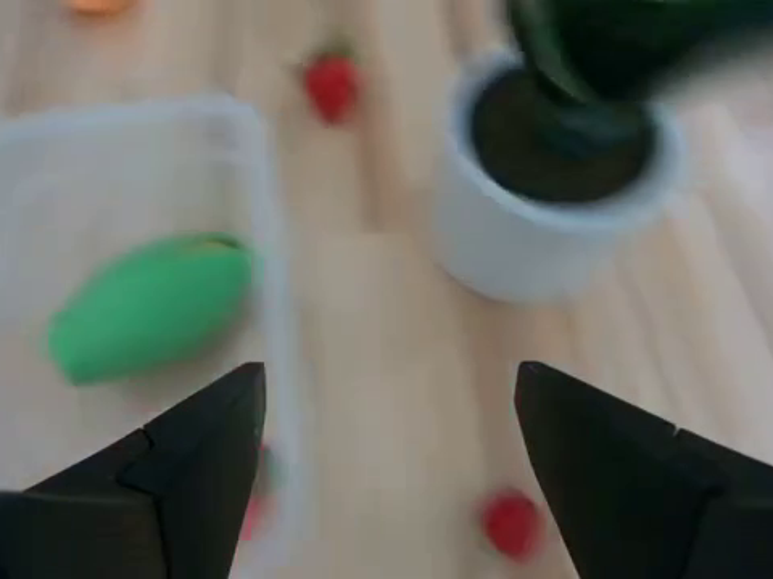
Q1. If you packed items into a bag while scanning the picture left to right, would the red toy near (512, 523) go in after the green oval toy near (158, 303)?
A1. Yes

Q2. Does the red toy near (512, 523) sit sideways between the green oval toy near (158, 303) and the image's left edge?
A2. No

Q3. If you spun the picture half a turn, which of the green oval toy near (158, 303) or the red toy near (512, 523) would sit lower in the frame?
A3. The green oval toy

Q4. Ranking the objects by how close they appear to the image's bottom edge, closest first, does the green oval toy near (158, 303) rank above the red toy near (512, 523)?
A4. No

